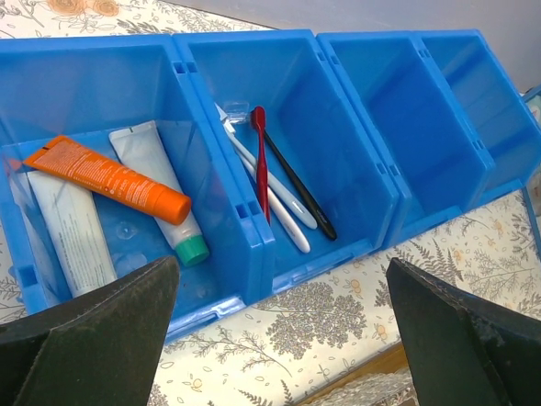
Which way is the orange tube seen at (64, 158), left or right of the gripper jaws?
left
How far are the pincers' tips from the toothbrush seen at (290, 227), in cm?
approx. 25.0 cm
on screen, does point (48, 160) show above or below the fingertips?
above
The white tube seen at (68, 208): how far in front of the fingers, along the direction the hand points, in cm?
approx. 12.7 cm
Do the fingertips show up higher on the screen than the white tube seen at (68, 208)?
no
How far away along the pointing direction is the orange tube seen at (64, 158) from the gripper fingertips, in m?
approx. 0.167 m
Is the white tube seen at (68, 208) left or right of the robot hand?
left
